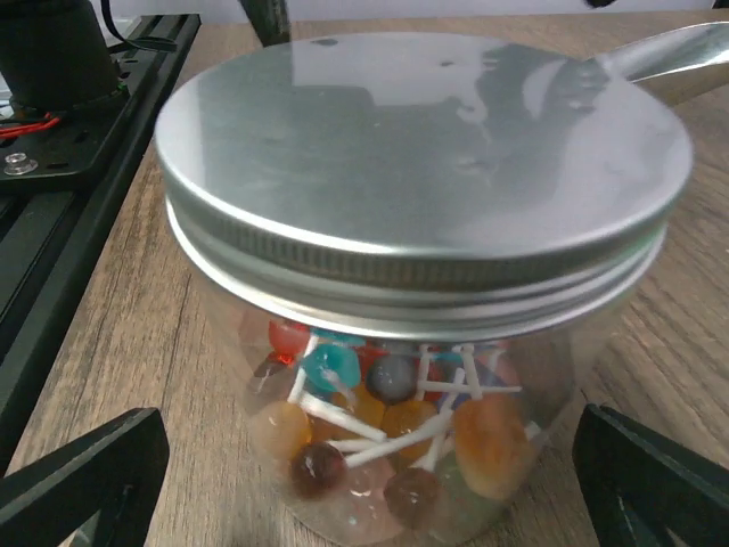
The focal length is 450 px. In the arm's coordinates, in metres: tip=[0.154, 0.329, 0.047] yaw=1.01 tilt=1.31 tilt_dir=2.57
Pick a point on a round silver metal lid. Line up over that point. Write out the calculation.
Round silver metal lid: at (414, 162)
Spot straight below the gripper: (369, 434)
Gap right in the picture ≈ 0.004 m
Gap up in the picture ≈ 0.004 m
Picture right, in the arm's axes = (cos(yaw), sin(yaw)) = (cos(1.01), sin(1.01)) = (0.532, 0.847)
Picture up, in the arm's axes = (-sin(yaw), cos(yaw)) = (-0.847, 0.532)
Move = gap right × picture right + gap up × picture up = 0.004 × (0.532, 0.847) + 0.004 × (-0.847, 0.532) = (-0.001, 0.006) m
Goal = tip + move = (0.154, 0.329) + (-0.001, 0.006) = (0.153, 0.335) m
Length of the move = √((-0.001)² + 0.006²) = 0.006 m
Lined up before the move (within 0.02 m)? 0.006 < 0.02, so yes
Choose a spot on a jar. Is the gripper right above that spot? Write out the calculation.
Jar: at (418, 219)
Spot straight below the gripper: (369, 434)
Gap right in the picture ≈ 0.004 m
Gap up in the picture ≈ -0.008 m, ignoring height (the point only appears above the landing spot because of the viewpoint)
Picture right, in the arm's axes = (cos(yaw), sin(yaw)) = (cos(1.01), sin(1.01)) = (0.532, 0.847)
Picture up, in the arm's axes = (-sin(yaw), cos(yaw)) = (-0.847, 0.532)
Move = gap right × picture right + gap up × picture up = 0.004 × (0.532, 0.847) + (-0.008) × (-0.847, 0.532) = (0.009, -0.001) m
Goal = tip + move = (0.154, 0.329) + (0.009, -0.001) = (0.163, 0.328) m
Length of the move = √(0.009² + (-0.001)²) = 0.009 m
Lined up (within 0.02 m)? 0.009 < 0.02, so yes
